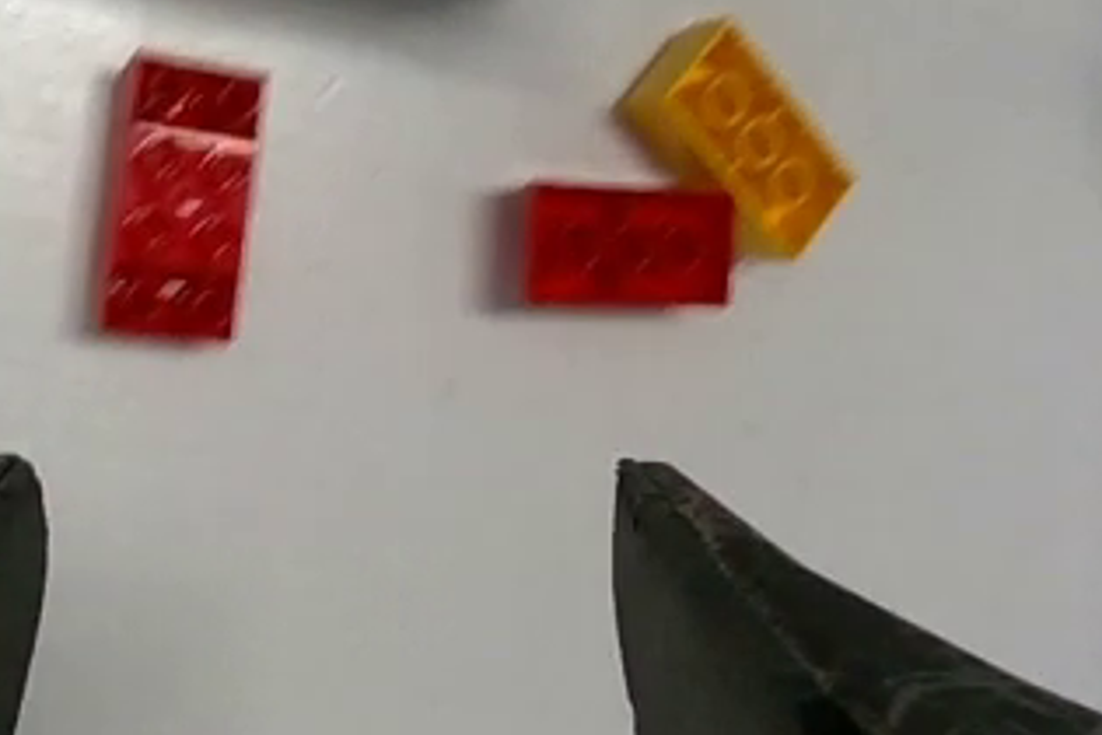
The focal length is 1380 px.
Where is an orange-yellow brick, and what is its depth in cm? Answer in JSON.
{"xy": [715, 110], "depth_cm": 37.6}
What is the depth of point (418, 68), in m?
0.356
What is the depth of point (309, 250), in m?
0.348
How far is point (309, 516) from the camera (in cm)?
35.3
